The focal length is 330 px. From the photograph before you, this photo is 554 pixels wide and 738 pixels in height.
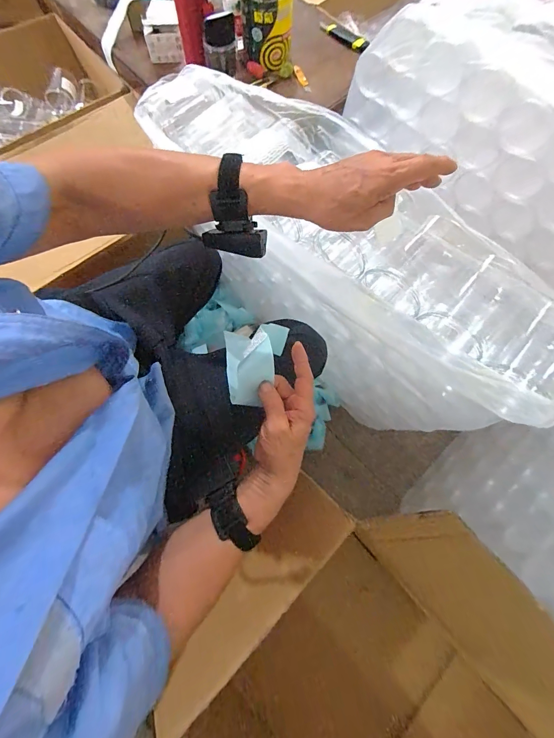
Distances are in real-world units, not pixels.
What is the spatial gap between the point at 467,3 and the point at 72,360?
805mm

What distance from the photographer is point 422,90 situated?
53.5 centimetres

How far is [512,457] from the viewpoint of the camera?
789 mm

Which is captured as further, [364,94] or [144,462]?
[364,94]

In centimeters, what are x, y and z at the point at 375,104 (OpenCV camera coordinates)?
(20.4, -56.0, 60.5)

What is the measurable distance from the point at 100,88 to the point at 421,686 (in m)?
2.000

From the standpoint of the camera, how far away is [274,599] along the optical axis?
652 millimetres

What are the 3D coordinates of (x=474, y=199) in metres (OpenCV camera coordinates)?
(0.397, -0.355, 0.626)

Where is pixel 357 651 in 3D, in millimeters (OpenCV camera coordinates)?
(210, 723, 1040)

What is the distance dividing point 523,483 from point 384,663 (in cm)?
60.7

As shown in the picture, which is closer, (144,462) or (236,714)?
(144,462)

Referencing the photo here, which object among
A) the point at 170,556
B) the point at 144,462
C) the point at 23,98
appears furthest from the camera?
the point at 23,98

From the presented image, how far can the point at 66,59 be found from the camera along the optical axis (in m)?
0.957

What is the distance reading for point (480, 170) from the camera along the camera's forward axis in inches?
22.95

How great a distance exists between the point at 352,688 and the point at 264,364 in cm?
100.6

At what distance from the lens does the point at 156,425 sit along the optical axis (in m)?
0.402

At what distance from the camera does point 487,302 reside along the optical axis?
17.65 inches

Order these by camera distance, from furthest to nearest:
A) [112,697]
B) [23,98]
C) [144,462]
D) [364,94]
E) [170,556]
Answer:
1. [23,98]
2. [364,94]
3. [170,556]
4. [144,462]
5. [112,697]

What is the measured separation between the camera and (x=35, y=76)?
1.022 meters

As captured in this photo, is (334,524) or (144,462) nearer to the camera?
(144,462)

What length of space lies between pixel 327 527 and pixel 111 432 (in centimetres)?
50.1

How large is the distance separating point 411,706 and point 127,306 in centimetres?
110.8

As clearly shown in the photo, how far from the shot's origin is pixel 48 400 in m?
0.308
